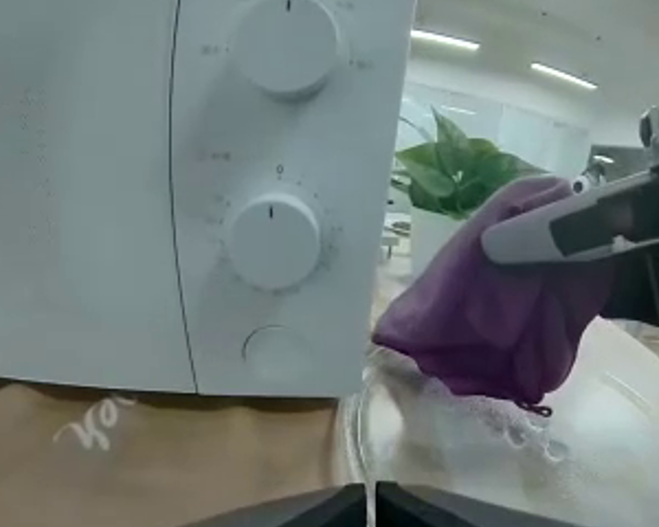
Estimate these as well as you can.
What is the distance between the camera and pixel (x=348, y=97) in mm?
about 135 millimetres
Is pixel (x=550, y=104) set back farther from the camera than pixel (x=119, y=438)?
yes
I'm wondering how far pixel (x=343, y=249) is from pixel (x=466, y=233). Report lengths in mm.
about 88 millimetres
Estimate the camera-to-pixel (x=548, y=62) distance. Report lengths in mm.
about 4274 millimetres
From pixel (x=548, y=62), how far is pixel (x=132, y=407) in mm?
about 6293 millimetres
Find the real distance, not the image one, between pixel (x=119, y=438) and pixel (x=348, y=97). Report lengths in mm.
about 207 millimetres
